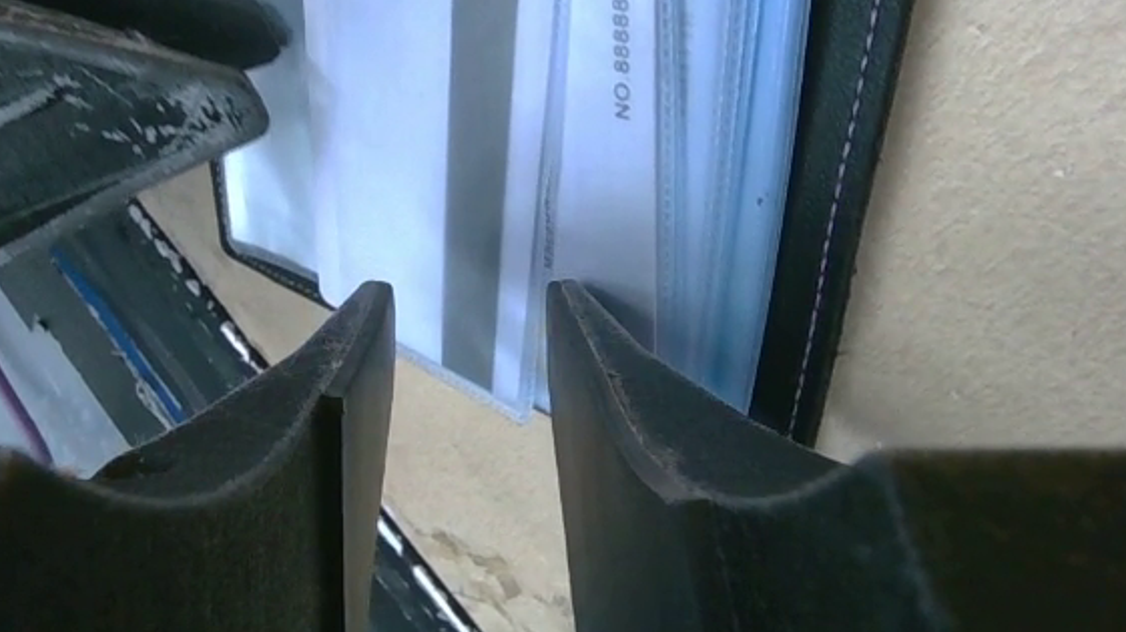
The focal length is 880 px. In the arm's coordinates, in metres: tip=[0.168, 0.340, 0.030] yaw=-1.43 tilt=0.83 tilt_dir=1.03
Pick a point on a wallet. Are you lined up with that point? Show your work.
Wallet: pixel (579, 83)
Spot straight below the gripper: (515, 270)
Offset right in the picture ≈ 0.013 m
Offset up in the picture ≈ 0.037 m
Picture right, in the arm's axes = (cos(yaw), sin(yaw)) = (cos(-1.43), sin(-1.43)) = (0.140, -0.990)
Picture up, in the arm's axes = (-sin(yaw), cos(yaw)) = (0.990, 0.140)
Move = offset right × picture right + offset up × picture up = 0.013 × (0.140, -0.990) + 0.037 × (0.990, 0.140) = (0.038, -0.008) m
New position = tip + move = (0.168, 0.340) + (0.038, -0.008) = (0.206, 0.332) m
Distance to move = √(0.038² + (-0.008)²) = 0.039 m
Lined up (within 0.02 m)? 0.039 ≥ 0.02, so no
